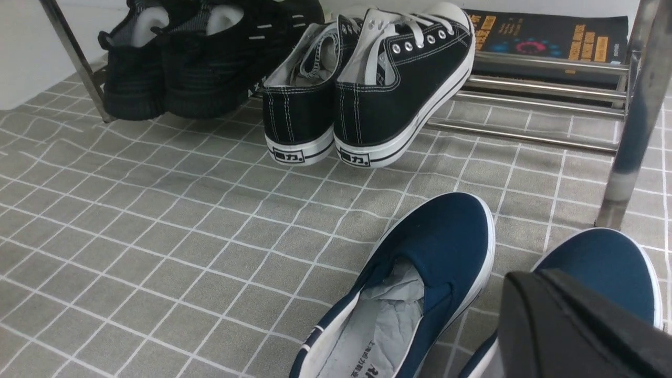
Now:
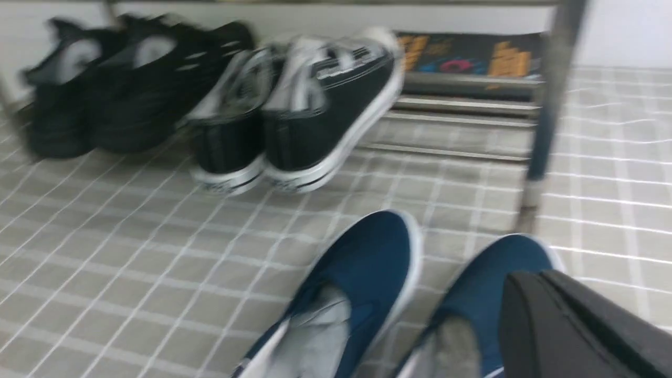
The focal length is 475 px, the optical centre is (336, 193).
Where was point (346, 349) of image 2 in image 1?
[420, 327]
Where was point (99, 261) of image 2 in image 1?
[171, 219]
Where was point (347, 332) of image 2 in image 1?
[420, 311]
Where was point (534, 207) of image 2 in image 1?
[622, 201]
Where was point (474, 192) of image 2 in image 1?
[551, 181]
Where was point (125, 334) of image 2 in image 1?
[196, 292]
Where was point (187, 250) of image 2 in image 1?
[255, 215]
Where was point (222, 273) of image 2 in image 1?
[289, 241]
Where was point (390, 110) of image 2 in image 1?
[460, 89]
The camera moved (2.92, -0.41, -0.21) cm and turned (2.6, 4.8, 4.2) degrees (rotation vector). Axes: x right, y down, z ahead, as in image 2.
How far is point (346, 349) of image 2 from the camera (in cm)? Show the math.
Same point in image 1: (420, 327)
Lens distortion: small
Without the rotation = (420, 327) rotated by (-2.6, -4.8, -4.2) degrees = (391, 344)
Disparity in x = 391 - 346 = 45 px
Pixels from centre = 391 - 336 = 55 px
Depth = (focal length * move right - pixels from centre * move ahead) / disparity = (475 * 2.92 - 55 * (-0.21)) / 45 = (1387 - (-11.55)) / 45 = 1398.55 / 45 = 31.1 cm
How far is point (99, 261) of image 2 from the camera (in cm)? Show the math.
Same point in image 1: (171, 219)
Lens distortion: small
Without the rotation = (171, 219) rotated by (-2.6, -4.8, -4.2) degrees = (127, 256)
Disparity in x = 127 - 99 = 28 px
Pixels from centre = 127 - 336 = -209 px
Depth = (focal length * move right - pixels from centre * move ahead) / disparity = (475 * 2.92 - (-209) * (-0.21)) / 28 = (1387 - 43.89) / 28 = 1343.11 / 28 = 48.0 cm
